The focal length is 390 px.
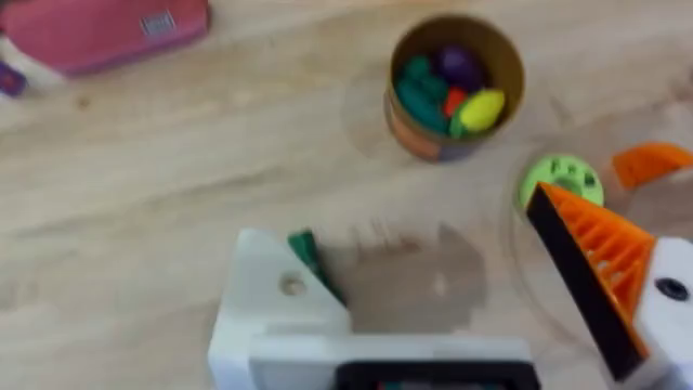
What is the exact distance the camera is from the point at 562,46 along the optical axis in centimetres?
55.0

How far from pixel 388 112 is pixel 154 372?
407 millimetres

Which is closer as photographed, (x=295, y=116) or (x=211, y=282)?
(x=211, y=282)

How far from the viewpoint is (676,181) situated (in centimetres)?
49.0

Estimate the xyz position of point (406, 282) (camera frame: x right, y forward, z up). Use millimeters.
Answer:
(74, 462, -97)

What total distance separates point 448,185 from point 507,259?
4.38 inches

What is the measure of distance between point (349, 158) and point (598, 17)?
41.4cm

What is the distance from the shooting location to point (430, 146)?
0.457 meters

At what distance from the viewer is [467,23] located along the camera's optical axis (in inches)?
18.47

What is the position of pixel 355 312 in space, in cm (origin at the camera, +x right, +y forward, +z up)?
(1.4, 45.3, -13.0)

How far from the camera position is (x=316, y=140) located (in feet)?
1.704

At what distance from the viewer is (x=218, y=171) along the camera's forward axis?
0.509 m

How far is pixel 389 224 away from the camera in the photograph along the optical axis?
19.03 inches

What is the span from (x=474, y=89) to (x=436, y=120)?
0.248ft

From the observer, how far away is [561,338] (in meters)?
0.438

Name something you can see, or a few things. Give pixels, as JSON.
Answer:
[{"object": "bare white holder", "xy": [276, 298]}]

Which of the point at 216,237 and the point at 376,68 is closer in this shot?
the point at 216,237
